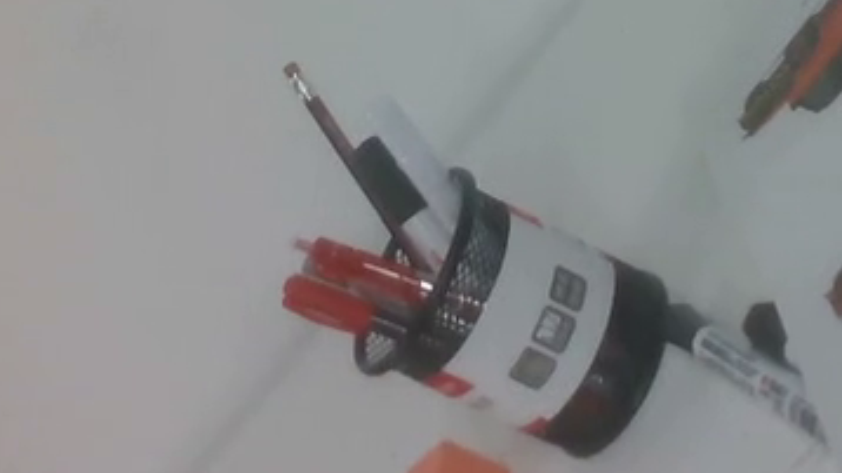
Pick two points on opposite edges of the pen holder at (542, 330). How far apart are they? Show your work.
Real size ≈ 9.6 cm
Edge pixels: (434, 283), (642, 397)
Apparent size = √((642 - 434)² + (397 - 283)²) = 237 px
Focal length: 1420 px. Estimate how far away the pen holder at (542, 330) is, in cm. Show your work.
Distance from the camera = focal length · real size / apparent size = 1420 · 9.6 / 237 = 57.5 cm
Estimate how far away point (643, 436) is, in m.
0.540
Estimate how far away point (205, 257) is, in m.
0.984
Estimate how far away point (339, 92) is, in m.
0.928
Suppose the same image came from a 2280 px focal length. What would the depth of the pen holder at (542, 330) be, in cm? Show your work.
Distance from the camera = focal length · real size / apparent size = 2280 · 9.6 / 237 = 92.4 cm
